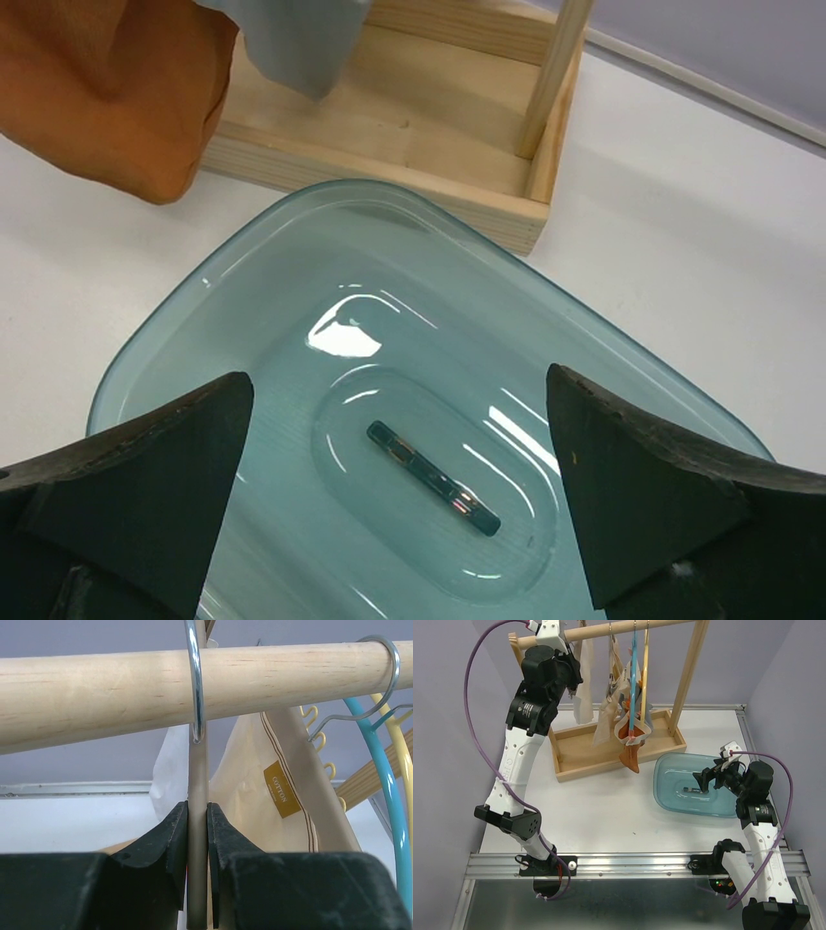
how far do I still have to push forward to be even with the tub at pixel 257,323
In centimeters, please. No need to be exact. Don't use digits.
Fourteen centimetres.
how much left or right till im lined up with the tub at pixel 257,323
In centimeters, please. No need to be exact. Don't use digits.
Left by ten centimetres.
